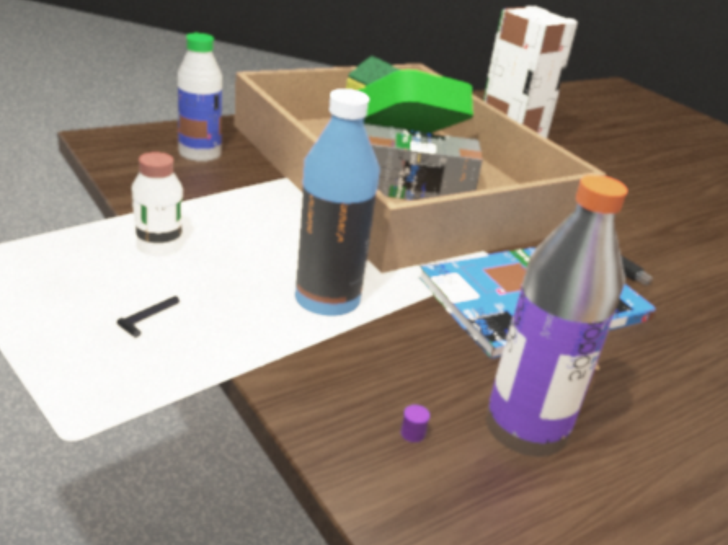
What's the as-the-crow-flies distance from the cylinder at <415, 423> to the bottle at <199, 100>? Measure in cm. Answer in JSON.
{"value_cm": 52}
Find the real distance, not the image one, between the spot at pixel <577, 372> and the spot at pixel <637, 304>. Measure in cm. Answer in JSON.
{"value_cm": 26}
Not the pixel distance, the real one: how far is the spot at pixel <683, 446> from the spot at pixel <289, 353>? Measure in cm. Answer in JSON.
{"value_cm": 33}
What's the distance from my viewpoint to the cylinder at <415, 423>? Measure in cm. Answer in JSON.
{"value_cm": 55}
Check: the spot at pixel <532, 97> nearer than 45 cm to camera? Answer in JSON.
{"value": false}
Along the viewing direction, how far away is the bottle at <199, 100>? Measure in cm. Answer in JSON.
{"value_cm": 89}
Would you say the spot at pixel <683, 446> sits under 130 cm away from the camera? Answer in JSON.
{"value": true}
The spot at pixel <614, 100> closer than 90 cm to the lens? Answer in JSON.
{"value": false}
